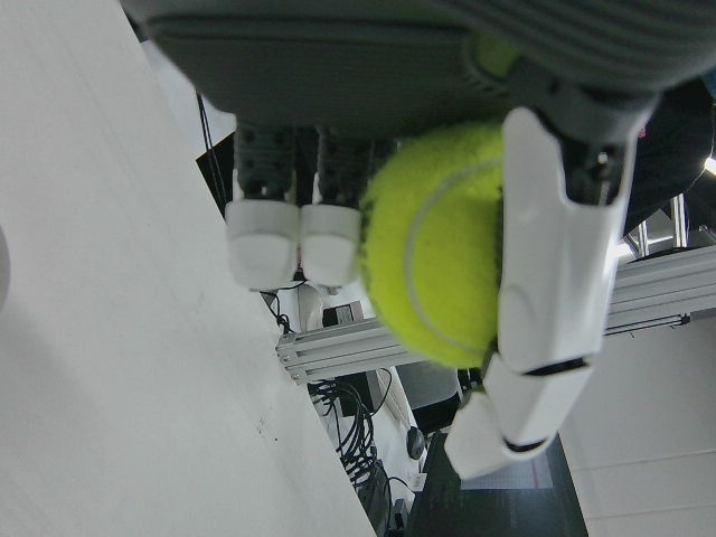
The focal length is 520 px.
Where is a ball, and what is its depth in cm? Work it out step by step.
Location: (435, 245)
Opposite edges: (424, 356), (435, 130)
Apparent size = sqrt((435 - 424)^2 + (356 - 130)^2) = 226 px
Actual size: about 5.0 cm
Depth = focal length * actual size / apparent size = 520 * 5.0 / 226 = 11.5 cm
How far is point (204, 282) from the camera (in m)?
0.570
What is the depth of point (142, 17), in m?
0.078
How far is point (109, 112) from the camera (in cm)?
48.1
